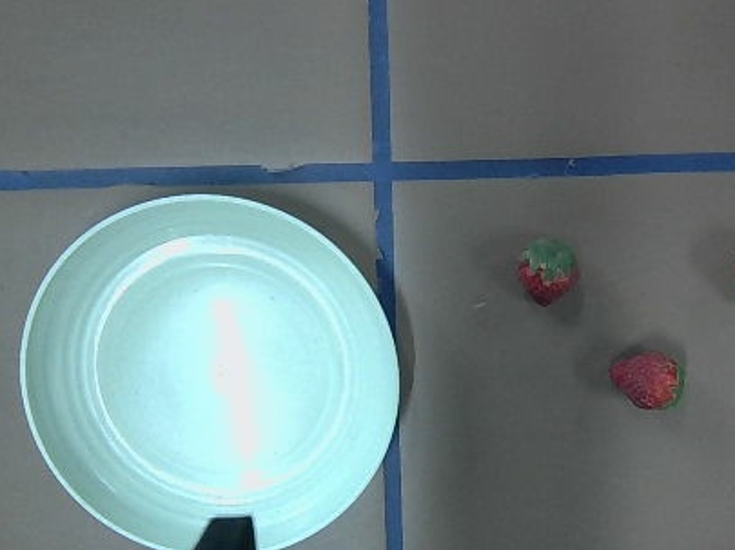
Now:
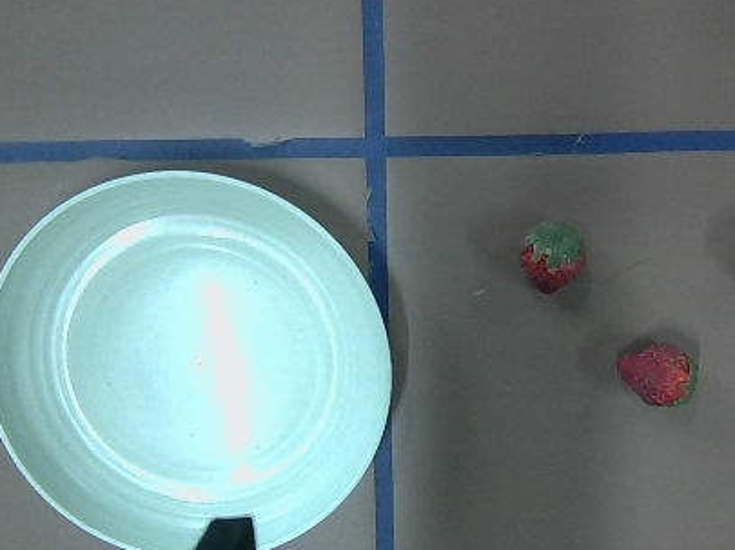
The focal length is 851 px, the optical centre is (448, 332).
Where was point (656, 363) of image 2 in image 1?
[645, 369]
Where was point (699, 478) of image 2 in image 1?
[689, 478]
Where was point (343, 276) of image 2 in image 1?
[354, 291]
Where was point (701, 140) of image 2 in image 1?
[683, 162]
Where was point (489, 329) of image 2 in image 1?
[489, 339]
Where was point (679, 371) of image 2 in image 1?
[667, 375]
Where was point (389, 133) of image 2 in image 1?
[395, 158]
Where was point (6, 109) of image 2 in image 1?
[43, 141]
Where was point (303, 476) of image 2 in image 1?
[317, 479]
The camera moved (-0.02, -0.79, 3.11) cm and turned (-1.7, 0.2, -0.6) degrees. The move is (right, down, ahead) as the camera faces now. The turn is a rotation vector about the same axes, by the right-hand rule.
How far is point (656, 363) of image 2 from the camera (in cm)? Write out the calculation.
Same point in image 1: (645, 369)
Lens distortion: small
Corrected for the turn = (645, 369) rotated by (1.7, -0.2, 0.6) degrees = (641, 346)
Parallax in y = 346 - 363 = -17 px
Pixels from centre = 346 - 332 = 14 px
Depth = (focal length · move down - pixels from centre · move ahead) / parallax = (851 · (-0.79) - 14 · 3.11) / (-17) = (-672.29 - 43.54) / (-17) = -715.83 / (-17) = 42.1 cm
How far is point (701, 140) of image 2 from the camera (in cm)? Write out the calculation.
Same point in image 1: (683, 162)
Lens distortion: small
Corrected for the turn = (683, 162) rotated by (1.7, -0.2, 0.6) degrees = (683, 138)
Parallax in x = 683 - 701 = -18 px
Pixels from centre = 683 - 448 = 235 px
Depth = (focal length · move right - pixels from centre · move ahead) / parallax = (851 · (-0.02) - 235 · 3.11) / (-18) = (-17.02 - 730.85) / (-18) = -747.87 / (-18) = 41.5 cm
